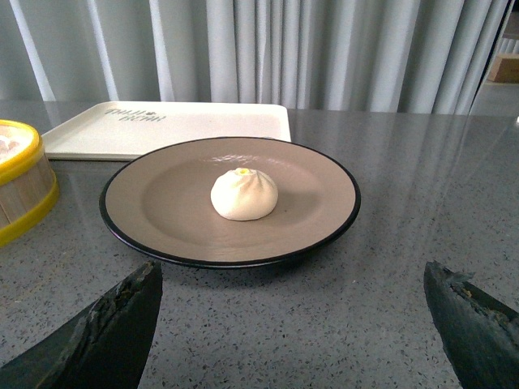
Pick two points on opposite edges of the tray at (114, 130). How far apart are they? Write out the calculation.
Actual size ~ 38.6 cm
Opposite edges: (50, 130), (289, 130)
Apparent size = 289 - 50 = 239 px
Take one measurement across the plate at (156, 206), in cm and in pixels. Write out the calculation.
Actual size ~ 21.0 cm
Opposite edges: (100, 202), (359, 202)
Apparent size = 359 - 100 = 259 px
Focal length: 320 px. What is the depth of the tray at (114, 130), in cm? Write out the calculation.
Distance = focal length * actual size / apparent size = 320 * 38.6 / 239 = 51.7 cm
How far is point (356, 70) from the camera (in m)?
0.662
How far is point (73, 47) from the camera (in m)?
0.699
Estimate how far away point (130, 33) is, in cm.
66.3
